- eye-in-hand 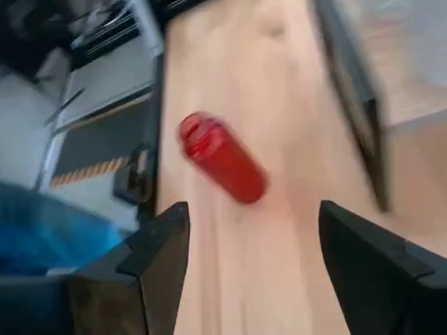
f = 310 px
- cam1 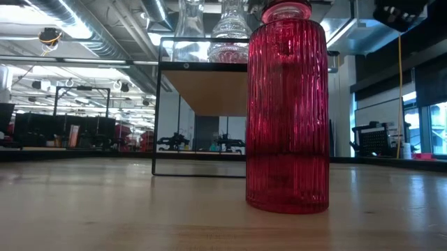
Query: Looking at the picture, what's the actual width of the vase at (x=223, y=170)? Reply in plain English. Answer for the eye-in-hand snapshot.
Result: The physical width of the vase at (x=223, y=170) comes out to 4.7 centimeters.
